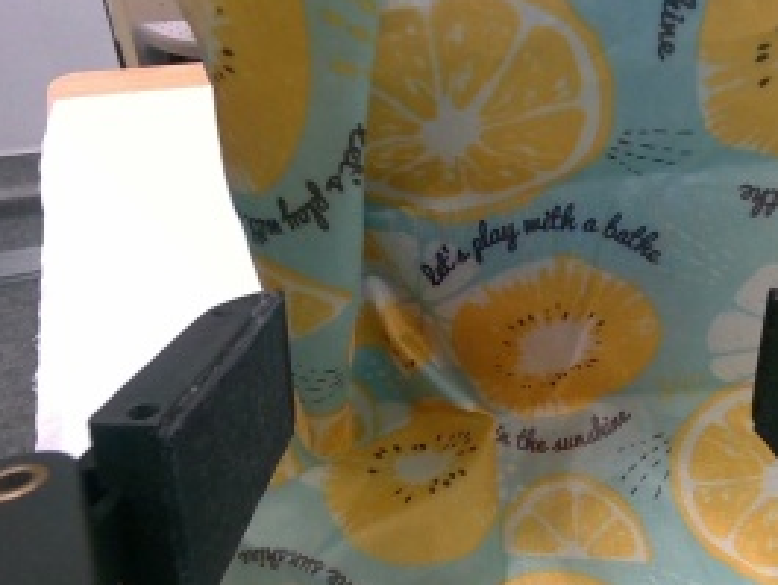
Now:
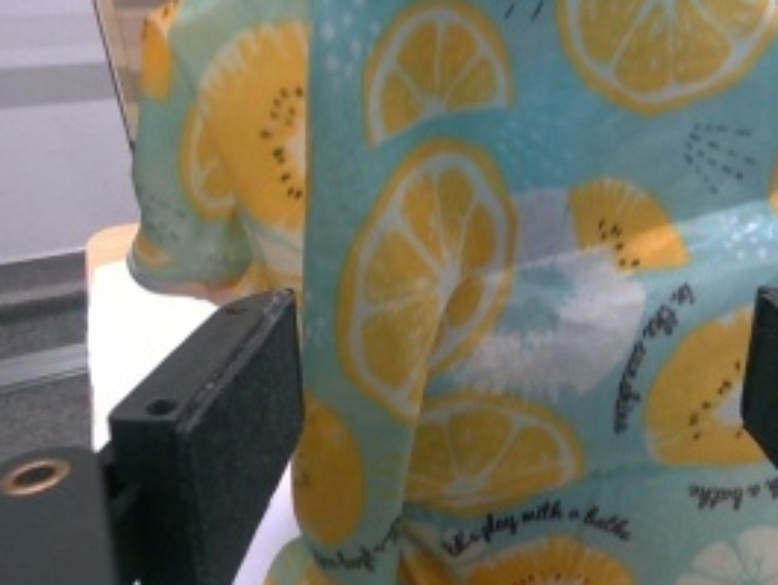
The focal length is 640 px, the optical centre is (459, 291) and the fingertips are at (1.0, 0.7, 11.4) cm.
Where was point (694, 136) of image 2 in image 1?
out of view
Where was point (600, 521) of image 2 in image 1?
[623, 234]
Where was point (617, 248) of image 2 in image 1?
out of view
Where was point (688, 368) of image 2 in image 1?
out of view
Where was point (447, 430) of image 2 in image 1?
[429, 25]
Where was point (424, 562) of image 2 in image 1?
[398, 304]
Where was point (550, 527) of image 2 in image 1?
[559, 242]
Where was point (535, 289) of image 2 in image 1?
out of view
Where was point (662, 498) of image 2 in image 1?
[704, 201]
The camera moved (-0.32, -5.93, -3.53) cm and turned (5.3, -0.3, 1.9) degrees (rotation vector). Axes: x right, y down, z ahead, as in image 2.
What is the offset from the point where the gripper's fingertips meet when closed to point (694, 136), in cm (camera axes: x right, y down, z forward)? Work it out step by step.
In image 1: out of view, so can't triangulate
Depth ≈ 13.4 cm
Right of the camera = (x - centre x) * depth / focal length = (694 - 459) * 13.4 / 640 = 4.9 cm
Down from the camera = (y - centre y) * depth / focal length = (136 - 291) * 13.4 / 640 = -3.2 cm
From the fingertips = (right, down, depth) - fingertips = (4.9, -3.2, 13.4) - (1.0, 0.7, 11.4) = (3.9, -3.9, 2.0) cm
Would the fingertips close on that exact spot? no
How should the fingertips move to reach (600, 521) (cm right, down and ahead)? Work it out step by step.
In image 1: (623, 234)
Lens distortion: small
Without the rotation = (623, 234) rotated by (-5.3, 0.3, -1.9) degrees = (625, 288)
Shift in y = 288 - 521 = -233 px
Pixels from centre = 288 - 291 = -3 px
Depth = (focal length * move down - pixels from centre * move ahead) / shift = (640 * (-5.93) - (-3) * (-3.53)) / (-233) = (-3795.2 - 10.59) / (-233) = -3805.79 / (-233) = 16.3 cm
Right of the camera = (x - centre x) * depth / focal length = (600 - 459) * 16.3 / 640 = 3.6 cm
Down from the camera = (y - centre y) * depth / focal length = (521 - 291) * 16.3 / 640 = 5.9 cm
From the fingertips = (right, down, depth) - fingertips = (3.6, 5.9, 16.3) - (1.0, 0.7, 11.4) = (2.6, 5.2, 4.9) cm
Would the fingertips close on that exact spot? no
